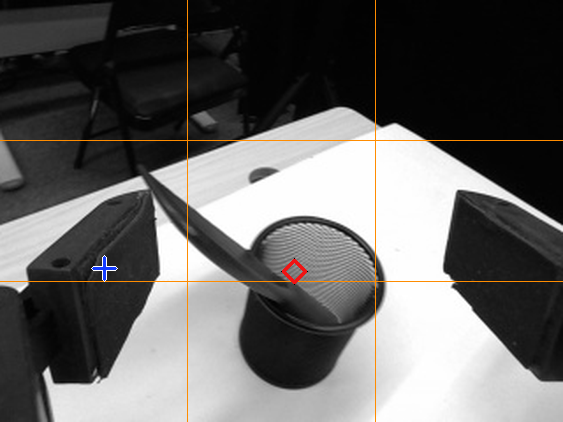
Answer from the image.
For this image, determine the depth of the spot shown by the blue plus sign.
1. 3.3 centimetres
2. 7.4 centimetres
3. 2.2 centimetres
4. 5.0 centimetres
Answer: 2
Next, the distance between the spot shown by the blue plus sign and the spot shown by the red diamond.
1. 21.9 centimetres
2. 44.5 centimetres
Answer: 1
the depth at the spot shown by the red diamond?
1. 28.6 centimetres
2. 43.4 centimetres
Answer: 1
